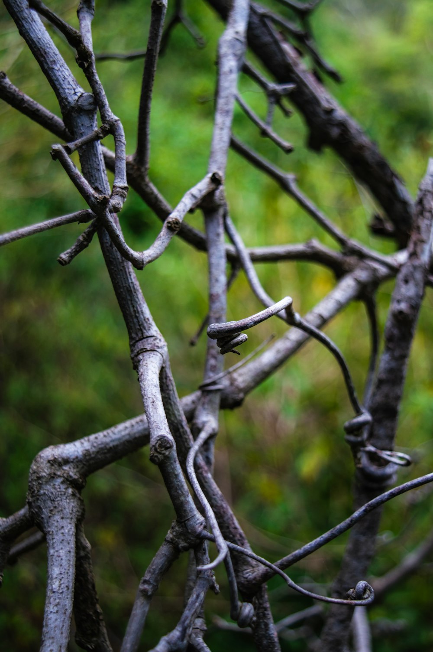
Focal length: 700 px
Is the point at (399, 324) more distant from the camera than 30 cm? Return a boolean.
true
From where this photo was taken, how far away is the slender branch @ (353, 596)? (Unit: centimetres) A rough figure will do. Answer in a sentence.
Seen from the camera, the slender branch @ (353, 596) lies at a depth of 39 cm.
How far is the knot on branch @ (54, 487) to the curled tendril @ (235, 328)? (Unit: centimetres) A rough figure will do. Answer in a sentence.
The estimated distance from the curled tendril @ (235, 328) to the knot on branch @ (54, 487) is 16 cm.
